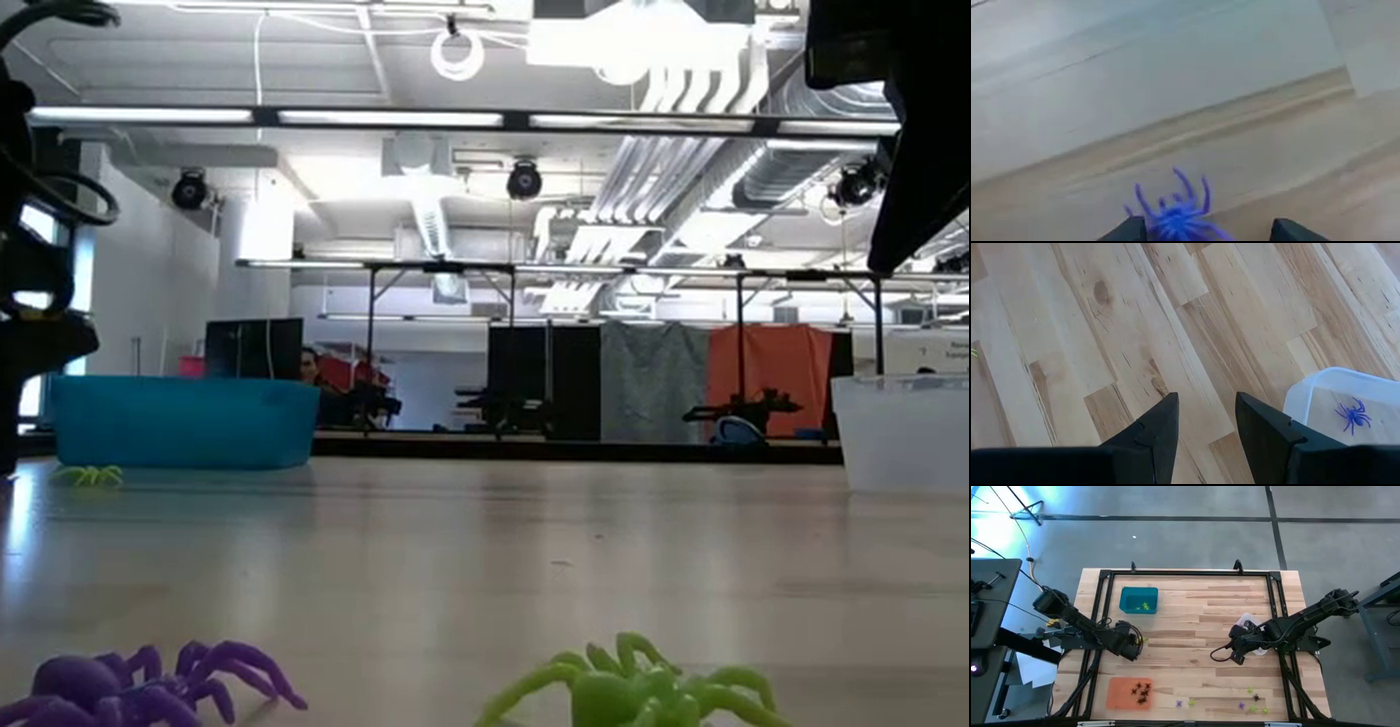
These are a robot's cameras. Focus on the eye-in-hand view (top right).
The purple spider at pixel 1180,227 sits 1.1 centimetres from the gripper's fingertips.
